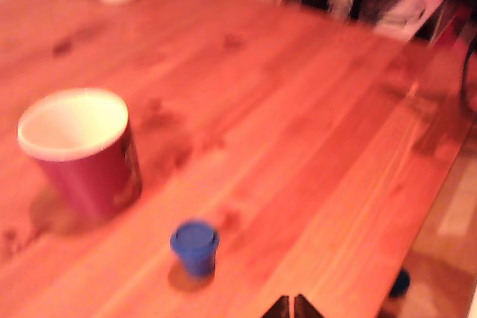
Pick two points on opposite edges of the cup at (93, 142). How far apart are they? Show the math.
Physical size ≈ 8.0 cm
Endpoints: (50, 180), (127, 114)
Apparent size = √((127 − 50)² + (180 − 114)²) = 101 px
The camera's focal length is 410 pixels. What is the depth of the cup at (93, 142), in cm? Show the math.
Depth = focal length × physical size / apparent size = 410 × 8.0 / 101 = 32.5 cm
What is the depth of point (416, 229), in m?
0.37
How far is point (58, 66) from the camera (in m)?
0.53
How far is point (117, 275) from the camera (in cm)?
32.5
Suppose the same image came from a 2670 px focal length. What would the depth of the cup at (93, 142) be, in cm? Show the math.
Depth = focal length × physical size / apparent size = 2670 × 8.0 / 101 = 211.5 cm
